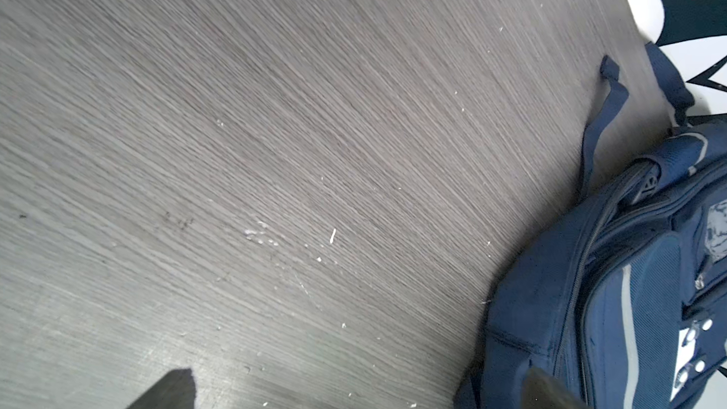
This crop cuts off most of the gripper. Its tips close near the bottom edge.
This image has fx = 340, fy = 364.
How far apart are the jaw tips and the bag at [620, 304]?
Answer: ~335 mm
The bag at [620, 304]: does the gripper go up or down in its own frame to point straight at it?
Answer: down
